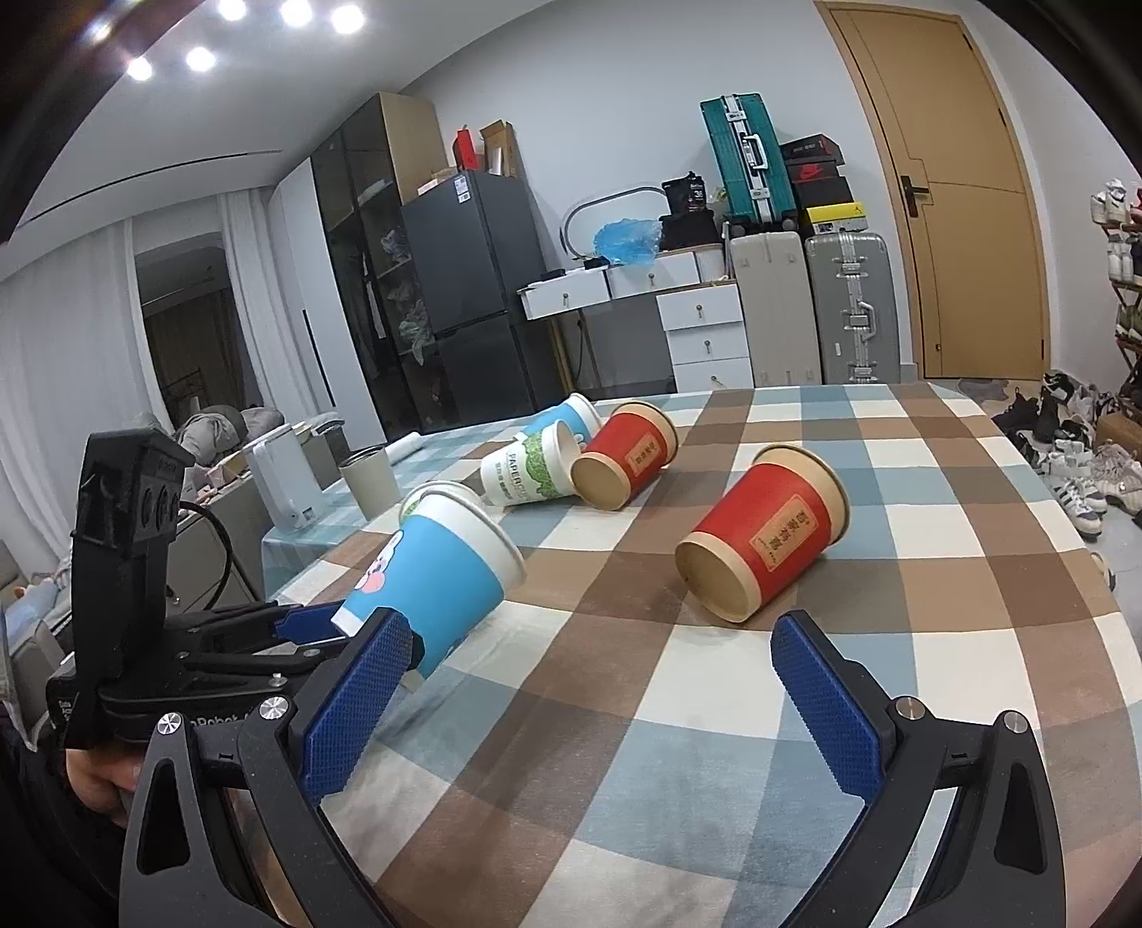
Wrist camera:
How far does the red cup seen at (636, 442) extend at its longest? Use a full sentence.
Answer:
In real life, the red cup seen at (636, 442) is about 10.6 centimetres long.
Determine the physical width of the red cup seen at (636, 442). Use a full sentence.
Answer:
In reality, the red cup seen at (636, 442) is 6.2 centimetres wide.
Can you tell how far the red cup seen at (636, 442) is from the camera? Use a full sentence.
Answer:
The distance from the camera to the red cup seen at (636, 442) comes out to 37.3 centimetres.
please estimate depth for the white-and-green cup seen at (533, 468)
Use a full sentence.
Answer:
The distance between the lens and the white-and-green cup seen at (533, 468) is 39.5 centimetres.
